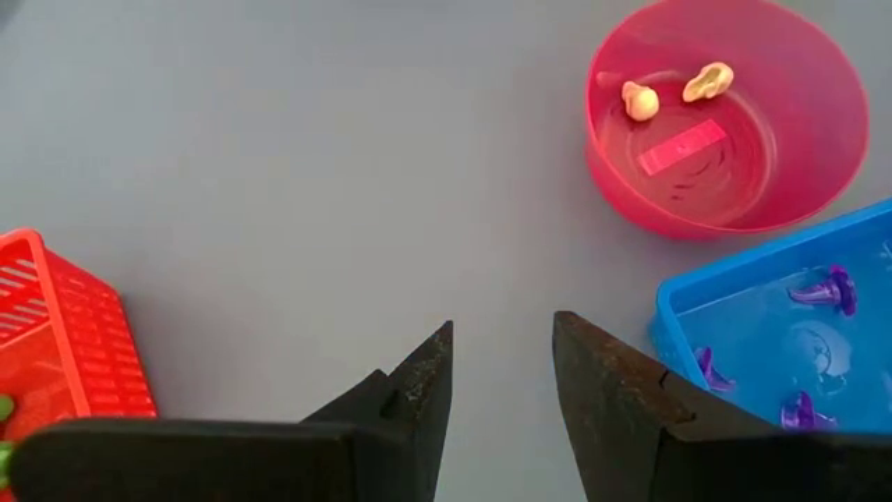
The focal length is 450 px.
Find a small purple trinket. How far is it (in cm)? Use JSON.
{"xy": [834, 292], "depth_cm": 21.1}
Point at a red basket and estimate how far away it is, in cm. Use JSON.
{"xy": [73, 375], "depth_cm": 17.0}
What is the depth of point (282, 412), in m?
0.216
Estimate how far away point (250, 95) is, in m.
0.262
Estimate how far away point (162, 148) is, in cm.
25.6
